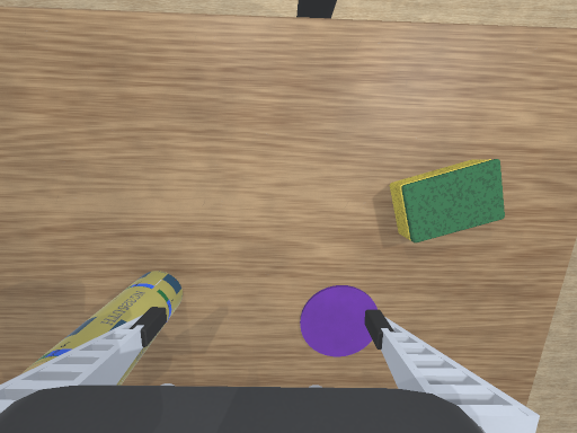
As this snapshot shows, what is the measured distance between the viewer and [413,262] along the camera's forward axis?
27.8 cm

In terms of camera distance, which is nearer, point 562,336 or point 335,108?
point 335,108

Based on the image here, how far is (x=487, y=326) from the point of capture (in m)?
0.299

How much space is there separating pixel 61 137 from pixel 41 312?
20.7 cm

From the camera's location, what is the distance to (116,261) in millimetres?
269

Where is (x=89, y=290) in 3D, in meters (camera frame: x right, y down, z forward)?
(-0.229, 0.085, 0.276)

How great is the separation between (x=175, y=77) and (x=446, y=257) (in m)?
0.347

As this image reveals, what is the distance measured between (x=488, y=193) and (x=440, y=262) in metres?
0.092

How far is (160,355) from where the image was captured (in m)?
0.297

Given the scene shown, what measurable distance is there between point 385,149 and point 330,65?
0.098 meters

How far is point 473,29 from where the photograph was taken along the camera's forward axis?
0.745 feet

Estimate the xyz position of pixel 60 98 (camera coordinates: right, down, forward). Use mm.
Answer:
(-220, -114, 231)

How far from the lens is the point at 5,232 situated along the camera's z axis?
0.259 m

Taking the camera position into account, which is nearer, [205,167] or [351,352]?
[205,167]

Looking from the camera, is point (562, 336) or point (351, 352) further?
point (562, 336)

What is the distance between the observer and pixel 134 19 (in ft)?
0.717

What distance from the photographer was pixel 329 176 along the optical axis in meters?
0.254
